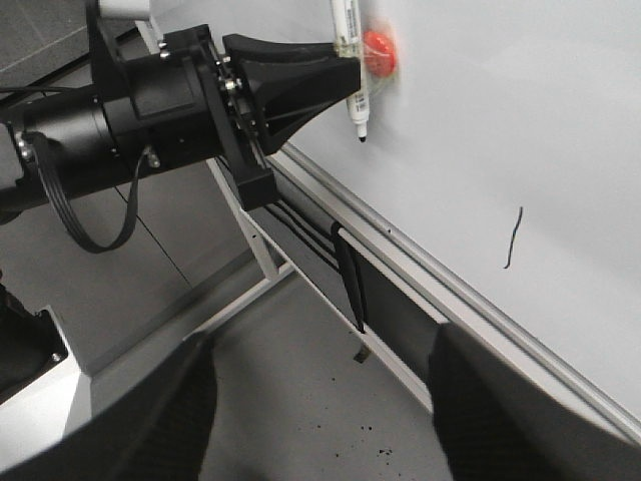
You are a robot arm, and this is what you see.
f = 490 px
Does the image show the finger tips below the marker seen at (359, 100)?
Yes.

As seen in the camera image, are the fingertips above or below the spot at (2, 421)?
The fingertips appear above the spot at (2, 421) in the camera image.

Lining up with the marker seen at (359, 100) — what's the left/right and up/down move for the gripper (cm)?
You'd go 2.4 cm right and 3.9 cm up.

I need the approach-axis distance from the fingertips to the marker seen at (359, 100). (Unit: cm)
21.7 cm in the pointing direction.

